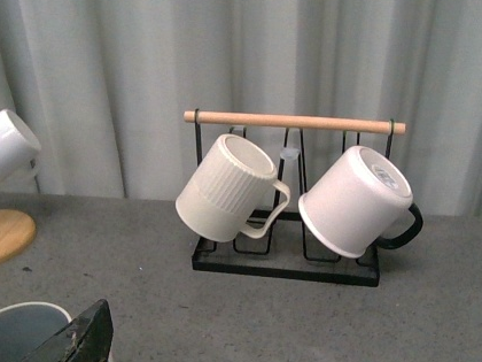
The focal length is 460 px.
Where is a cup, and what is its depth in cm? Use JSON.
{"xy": [233, 177], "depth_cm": 47.1}
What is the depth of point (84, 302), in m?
0.512
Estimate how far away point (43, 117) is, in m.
0.657
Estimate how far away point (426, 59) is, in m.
0.610
